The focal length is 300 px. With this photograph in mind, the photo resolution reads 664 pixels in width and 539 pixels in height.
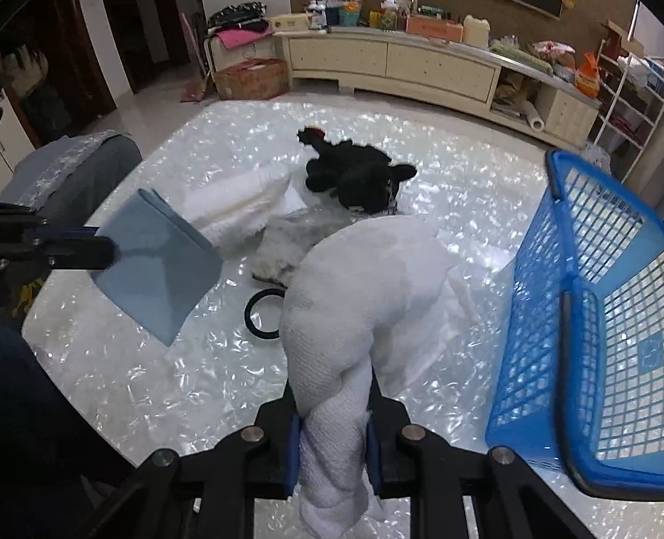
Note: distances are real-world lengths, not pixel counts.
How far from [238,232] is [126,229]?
0.152m

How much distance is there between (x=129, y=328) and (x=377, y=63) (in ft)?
5.222

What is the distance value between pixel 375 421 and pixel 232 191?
0.915 feet

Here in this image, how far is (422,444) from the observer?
0.215ft

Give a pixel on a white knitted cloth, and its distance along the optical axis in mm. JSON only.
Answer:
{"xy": [354, 319], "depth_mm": 85}

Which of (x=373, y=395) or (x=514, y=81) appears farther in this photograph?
(x=514, y=81)

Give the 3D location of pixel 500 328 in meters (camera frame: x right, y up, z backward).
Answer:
(0.156, -0.051, -0.239)

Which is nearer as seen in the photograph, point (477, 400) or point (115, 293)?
point (115, 293)

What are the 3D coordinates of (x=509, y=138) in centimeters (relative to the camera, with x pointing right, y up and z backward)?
(91.9, 71.2, -124.7)

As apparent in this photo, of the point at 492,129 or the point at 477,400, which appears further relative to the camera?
the point at 492,129

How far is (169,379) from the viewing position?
0.222 m

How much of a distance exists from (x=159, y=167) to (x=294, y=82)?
4.814 feet

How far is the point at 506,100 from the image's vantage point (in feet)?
4.209

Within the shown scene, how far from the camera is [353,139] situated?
414 millimetres

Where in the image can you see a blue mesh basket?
(621, 319)

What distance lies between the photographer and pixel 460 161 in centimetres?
38.5

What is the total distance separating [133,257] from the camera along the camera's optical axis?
14.0cm

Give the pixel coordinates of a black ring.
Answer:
[264, 317]

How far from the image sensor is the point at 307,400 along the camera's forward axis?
82 mm

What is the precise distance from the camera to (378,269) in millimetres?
100

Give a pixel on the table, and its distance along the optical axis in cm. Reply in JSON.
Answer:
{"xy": [145, 387], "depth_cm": 21.7}
